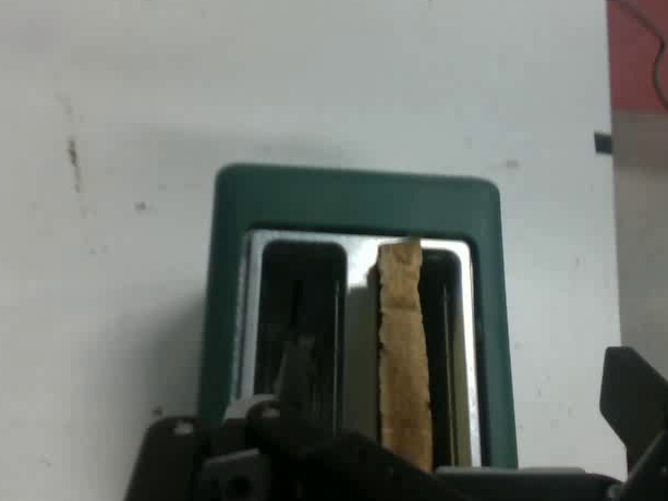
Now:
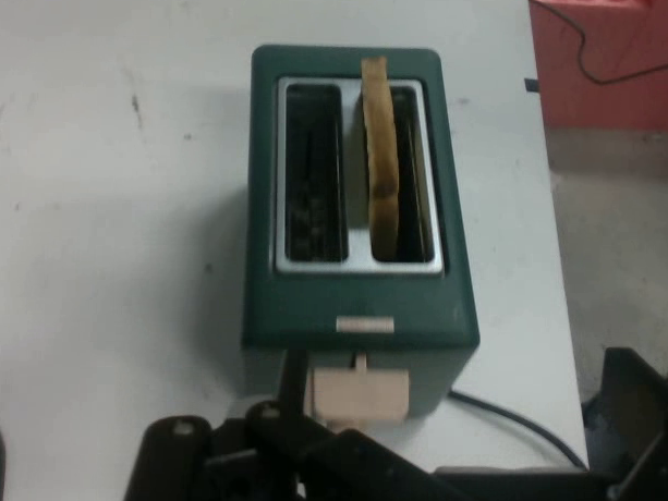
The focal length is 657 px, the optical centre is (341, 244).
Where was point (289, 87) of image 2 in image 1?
[268, 243]
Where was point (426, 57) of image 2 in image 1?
[478, 196]
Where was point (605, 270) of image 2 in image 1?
[639, 284]
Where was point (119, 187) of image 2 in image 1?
[44, 281]
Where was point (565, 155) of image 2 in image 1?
hidden
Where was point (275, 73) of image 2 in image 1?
[248, 219]
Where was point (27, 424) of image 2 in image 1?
out of view
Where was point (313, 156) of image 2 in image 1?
[303, 300]
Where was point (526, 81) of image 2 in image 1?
[597, 136]
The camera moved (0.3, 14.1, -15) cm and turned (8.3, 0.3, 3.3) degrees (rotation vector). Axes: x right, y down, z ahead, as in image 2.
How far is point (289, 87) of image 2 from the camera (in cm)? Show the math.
Match in image 1: (268, 243)
Lens distortion: small
Corrected for the turn = (268, 243) rotated by (-8.3, -0.3, -3.3) degrees = (267, 343)
Shift in y = 343 - 87 = 256 px
Pixels from centre = 343 - 244 = 99 px
Depth = (focal length * move down - pixels from centre * move ahead) / shift = (657 * 14.1 - 99 * (-15)) / 256 = (9263.7 - (-1485)) / 256 = 10748.7 / 256 = 42.0 cm
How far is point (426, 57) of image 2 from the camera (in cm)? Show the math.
Match in image 1: (478, 196)
Lens distortion: small
Corrected for the turn = (478, 196) rotated by (-8.3, -0.3, -3.3) degrees = (474, 284)
Shift in y = 284 - 57 = 227 px
Pixels from centre = 284 - 244 = 40 px
Depth = (focal length * move down - pixels from centre * move ahead) / shift = (657 * 14.1 - 40 * (-15)) / 227 = (9263.7 - (-600)) / 227 = 9863.7 / 227 = 43.5 cm
